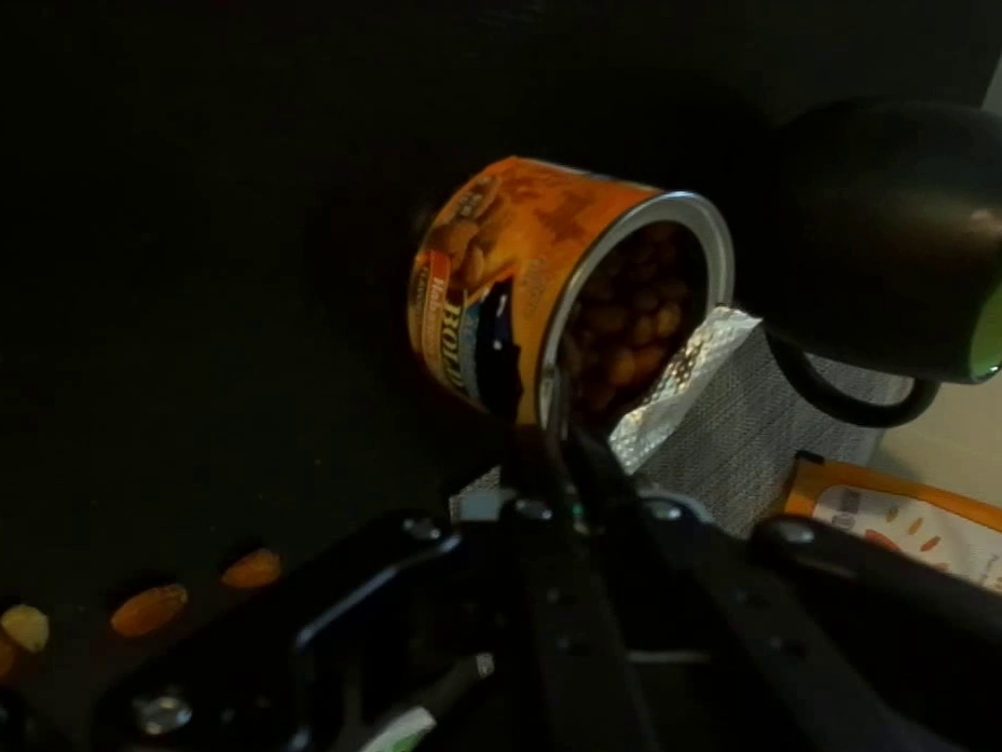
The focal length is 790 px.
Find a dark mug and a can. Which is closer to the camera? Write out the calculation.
Dark mug: pixel (915, 212), depth ~ 27.2 cm
Can: pixel (522, 235), depth ~ 19.8 cm
Comparison: 19.8 < 27.2
Closer to the camera: can
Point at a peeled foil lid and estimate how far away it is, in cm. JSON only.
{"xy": [646, 424], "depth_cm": 20.4}
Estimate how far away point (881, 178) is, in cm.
28.3
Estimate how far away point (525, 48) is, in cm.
24.3
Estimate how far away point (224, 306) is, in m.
0.214
